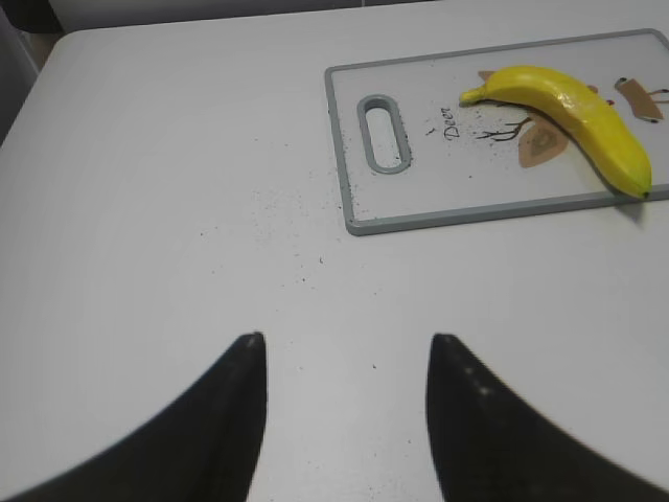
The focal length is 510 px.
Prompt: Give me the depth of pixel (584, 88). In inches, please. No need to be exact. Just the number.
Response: 18

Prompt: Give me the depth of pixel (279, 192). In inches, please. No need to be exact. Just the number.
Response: 18

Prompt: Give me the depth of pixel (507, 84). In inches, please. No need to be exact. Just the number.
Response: 19

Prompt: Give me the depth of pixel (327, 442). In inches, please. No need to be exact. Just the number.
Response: 13

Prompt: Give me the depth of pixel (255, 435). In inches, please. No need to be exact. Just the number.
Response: 4

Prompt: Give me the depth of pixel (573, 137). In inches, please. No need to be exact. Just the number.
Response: 18

